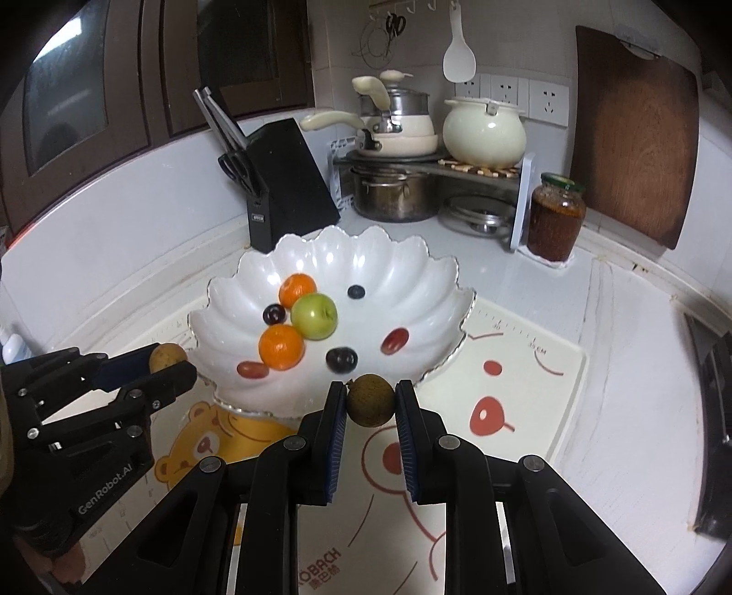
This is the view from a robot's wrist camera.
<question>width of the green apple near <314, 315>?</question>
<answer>It's about 4.8 cm across.</answer>
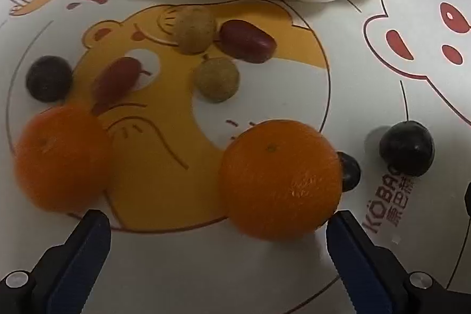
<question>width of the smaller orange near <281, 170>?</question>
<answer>It's about 4.6 cm across.</answer>
